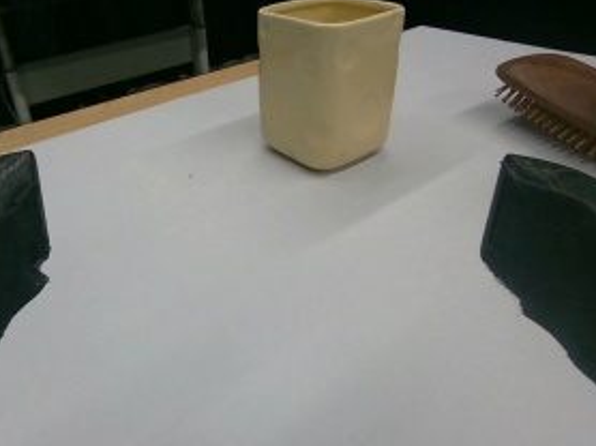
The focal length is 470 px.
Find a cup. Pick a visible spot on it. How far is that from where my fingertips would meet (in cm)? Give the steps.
Where the fingertips would meet: pixel (272, 197), depth ~ 11.2 cm
Cup: pixel (329, 78), depth ~ 30.5 cm
Forward = object depth - fingertip depth = 30.5 - 11.2 = 19.3 cm
Right of the fingertips ~ 5.4 cm
Down from the fingertips ~ -7.4 cm
Total distance = sqrt(forward**2 + right**2 + down**2) = sqrt(19.3**2 + 5.4**2 + (-7.4)**2) = 21.4 cm
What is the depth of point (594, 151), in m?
0.343
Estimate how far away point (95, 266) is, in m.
0.274
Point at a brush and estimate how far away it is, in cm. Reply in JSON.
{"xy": [586, 101], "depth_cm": 34.9}
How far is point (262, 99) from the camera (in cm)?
36.0
